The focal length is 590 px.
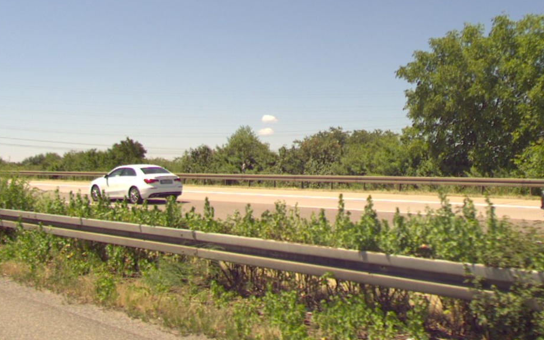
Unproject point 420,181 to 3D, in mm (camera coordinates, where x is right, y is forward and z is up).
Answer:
(6525, 25160, -502)

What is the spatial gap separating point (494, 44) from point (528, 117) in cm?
372

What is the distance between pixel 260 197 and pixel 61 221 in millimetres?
17764

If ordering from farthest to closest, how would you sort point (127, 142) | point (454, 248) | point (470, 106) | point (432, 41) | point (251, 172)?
point (127, 142) → point (251, 172) → point (432, 41) → point (470, 106) → point (454, 248)

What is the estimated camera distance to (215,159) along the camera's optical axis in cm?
3873

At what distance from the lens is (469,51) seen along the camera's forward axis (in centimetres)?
2709

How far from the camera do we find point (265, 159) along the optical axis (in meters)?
37.0

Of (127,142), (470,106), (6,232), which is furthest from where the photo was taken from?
(127,142)

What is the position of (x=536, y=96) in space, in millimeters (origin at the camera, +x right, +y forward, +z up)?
(10961, 23483, 2961)

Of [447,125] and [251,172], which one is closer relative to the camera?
[447,125]

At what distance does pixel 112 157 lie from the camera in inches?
1897

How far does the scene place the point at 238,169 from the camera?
37374 mm

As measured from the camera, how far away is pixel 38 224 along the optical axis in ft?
31.6

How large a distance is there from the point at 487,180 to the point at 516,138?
3453mm

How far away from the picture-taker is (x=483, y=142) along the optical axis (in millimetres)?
26317

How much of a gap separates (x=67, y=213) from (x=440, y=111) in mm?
20991

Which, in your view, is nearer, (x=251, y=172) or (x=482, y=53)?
(x=482, y=53)

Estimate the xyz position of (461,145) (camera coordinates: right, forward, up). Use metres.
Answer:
(9.02, 27.24, 1.15)

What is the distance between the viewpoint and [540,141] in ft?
77.1

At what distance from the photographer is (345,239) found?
11595mm

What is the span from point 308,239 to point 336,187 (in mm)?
20172

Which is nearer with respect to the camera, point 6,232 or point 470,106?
point 6,232

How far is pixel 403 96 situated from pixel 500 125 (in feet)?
15.7
